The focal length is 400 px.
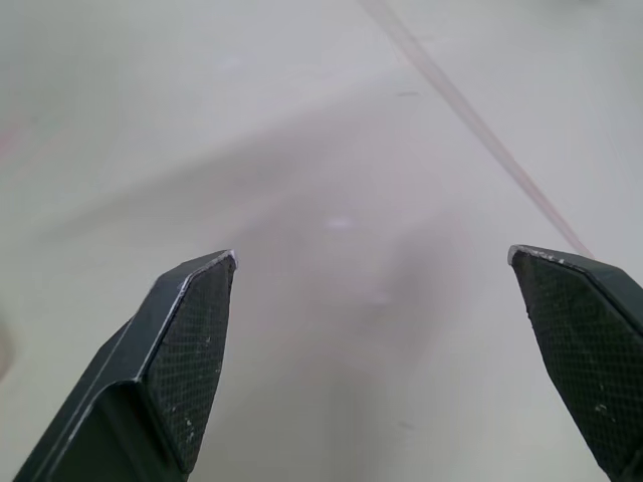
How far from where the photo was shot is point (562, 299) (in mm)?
79

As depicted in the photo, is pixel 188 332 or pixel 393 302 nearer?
pixel 188 332

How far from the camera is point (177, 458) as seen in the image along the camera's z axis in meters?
0.064

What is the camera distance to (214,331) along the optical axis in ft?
0.272

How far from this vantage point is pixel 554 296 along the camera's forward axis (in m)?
0.082

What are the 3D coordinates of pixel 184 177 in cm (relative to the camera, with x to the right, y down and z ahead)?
(-4.8, -2.3, 14.3)

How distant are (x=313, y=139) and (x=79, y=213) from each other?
0.297 feet

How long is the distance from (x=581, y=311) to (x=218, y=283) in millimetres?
73

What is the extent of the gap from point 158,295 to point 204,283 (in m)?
0.011

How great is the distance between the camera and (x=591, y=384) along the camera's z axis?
70 mm

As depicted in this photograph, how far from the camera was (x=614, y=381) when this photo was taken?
6.4 cm

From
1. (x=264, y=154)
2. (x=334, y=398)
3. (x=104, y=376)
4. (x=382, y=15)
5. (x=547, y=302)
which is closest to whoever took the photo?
(x=104, y=376)

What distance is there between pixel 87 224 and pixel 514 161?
0.182 meters

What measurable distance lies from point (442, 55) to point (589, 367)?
0.590ft

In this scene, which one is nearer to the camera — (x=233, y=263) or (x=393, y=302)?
(x=233, y=263)

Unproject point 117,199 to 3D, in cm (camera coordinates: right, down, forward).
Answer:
(-6.8, -1.4, 13.4)

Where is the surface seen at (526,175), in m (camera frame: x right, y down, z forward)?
(0.099, -0.031, 0.186)

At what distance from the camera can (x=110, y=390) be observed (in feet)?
0.182

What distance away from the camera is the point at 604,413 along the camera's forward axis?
67mm

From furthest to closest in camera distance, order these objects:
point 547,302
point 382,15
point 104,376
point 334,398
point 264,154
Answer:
point 382,15 > point 264,154 > point 334,398 > point 547,302 > point 104,376

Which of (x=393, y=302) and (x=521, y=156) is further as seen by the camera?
(x=521, y=156)

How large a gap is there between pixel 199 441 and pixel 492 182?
16.1cm

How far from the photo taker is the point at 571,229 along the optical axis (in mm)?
179
